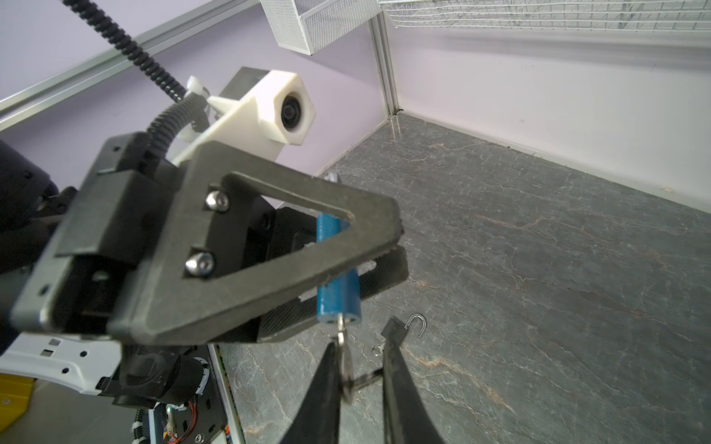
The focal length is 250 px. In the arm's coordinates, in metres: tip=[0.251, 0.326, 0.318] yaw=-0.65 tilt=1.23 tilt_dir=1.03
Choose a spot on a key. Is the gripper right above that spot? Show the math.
Key: at (343, 348)
Going straight down, the gripper lands at: (428, 429)
Gap right in the image ≈ -0.003 m
Gap up in the image ≈ 0.000 m
Image right, in the arm's axes = (cos(yaw), sin(yaw)) = (cos(-0.65), sin(-0.65)) = (0.796, -0.605)
Image up, in the arm's axes = (-sin(yaw), cos(yaw)) = (0.605, 0.796)
Move = gap right × image right + gap up × image up = -0.003 × (0.796, -0.605) + 0.000 × (0.605, 0.796) = (-0.002, 0.002) m
New position = tip + move = (0.251, 0.326) + (-0.002, 0.002) = (0.249, 0.328) m
Distance to move = √((-0.002)² + 0.002²) = 0.003 m
Lined up (within 0.02 m)? 0.003 < 0.02, so yes
